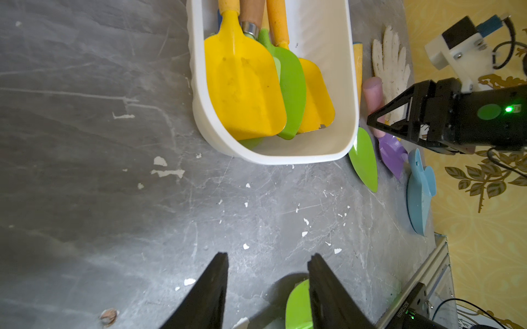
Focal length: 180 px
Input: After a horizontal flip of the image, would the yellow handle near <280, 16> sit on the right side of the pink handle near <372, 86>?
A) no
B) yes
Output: B)
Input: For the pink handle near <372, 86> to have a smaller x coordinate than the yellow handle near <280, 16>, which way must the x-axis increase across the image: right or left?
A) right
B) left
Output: B)
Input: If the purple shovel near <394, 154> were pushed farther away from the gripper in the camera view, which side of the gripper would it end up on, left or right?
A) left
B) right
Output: B)
